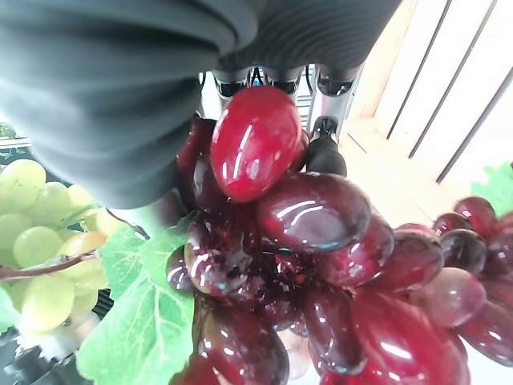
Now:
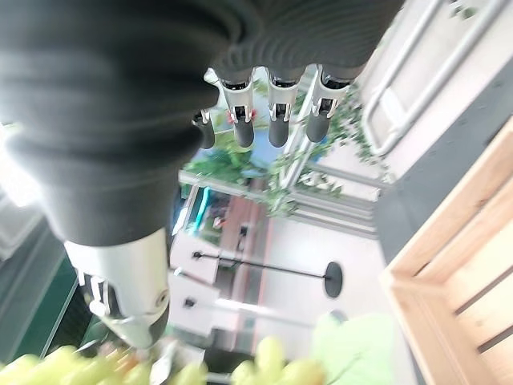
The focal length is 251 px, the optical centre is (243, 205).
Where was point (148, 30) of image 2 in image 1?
on the gripper
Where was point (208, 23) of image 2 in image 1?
on the gripper
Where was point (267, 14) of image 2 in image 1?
on the gripper
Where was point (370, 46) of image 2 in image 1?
on the gripper
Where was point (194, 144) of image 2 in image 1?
on the gripper
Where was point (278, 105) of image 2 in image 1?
moved
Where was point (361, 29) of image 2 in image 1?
on the gripper
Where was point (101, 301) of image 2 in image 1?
moved
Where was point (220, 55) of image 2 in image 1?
on the gripper
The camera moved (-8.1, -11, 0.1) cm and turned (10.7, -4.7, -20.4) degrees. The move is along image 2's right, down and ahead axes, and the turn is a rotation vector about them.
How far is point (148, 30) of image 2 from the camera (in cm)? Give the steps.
In image 1: it moves with the camera, so can't triangulate
Depth: about 4.5 cm
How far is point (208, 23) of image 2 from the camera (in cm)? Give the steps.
In image 1: it moves with the camera, so can't triangulate
Depth: about 5.2 cm
